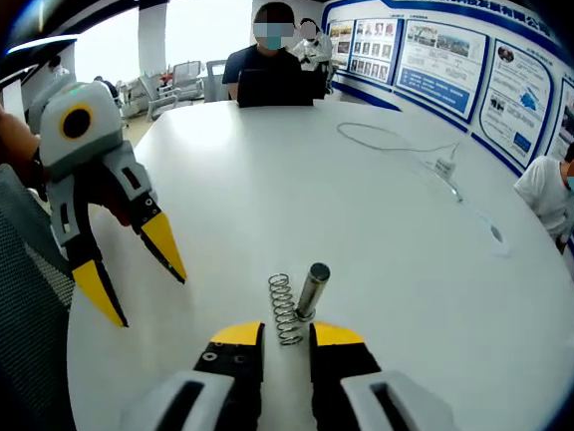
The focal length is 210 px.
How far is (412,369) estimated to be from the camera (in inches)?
4.06

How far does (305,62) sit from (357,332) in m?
2.47

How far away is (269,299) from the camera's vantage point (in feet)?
0.48

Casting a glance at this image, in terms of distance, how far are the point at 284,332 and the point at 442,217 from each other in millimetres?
261

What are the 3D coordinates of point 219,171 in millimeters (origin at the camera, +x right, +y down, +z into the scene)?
(-90, -60, 269)

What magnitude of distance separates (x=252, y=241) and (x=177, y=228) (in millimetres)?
78

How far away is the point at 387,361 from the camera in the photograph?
0.363 feet

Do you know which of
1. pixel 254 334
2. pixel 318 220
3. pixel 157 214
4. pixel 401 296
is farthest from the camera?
pixel 318 220

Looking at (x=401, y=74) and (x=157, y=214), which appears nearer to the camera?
(x=157, y=214)

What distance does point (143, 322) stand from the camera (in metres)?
0.12

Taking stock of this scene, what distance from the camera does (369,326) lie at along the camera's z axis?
0.13 meters

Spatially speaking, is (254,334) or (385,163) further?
(385,163)

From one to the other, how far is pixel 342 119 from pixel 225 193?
1.368ft

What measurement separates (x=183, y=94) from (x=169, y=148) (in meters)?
2.83

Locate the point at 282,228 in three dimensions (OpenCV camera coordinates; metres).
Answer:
(-0.004, 0.013, 0.200)

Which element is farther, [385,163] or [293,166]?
[385,163]

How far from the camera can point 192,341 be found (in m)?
0.12

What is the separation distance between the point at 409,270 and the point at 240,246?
0.16 meters

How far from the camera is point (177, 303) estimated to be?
13.4cm

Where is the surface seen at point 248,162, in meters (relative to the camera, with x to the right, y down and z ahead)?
(-0.054, -0.076, 0.289)

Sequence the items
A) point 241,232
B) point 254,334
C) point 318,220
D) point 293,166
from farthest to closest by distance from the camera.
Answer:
1. point 293,166
2. point 318,220
3. point 241,232
4. point 254,334

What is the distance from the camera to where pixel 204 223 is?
0.20 meters

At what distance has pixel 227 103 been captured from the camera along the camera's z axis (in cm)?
57.2
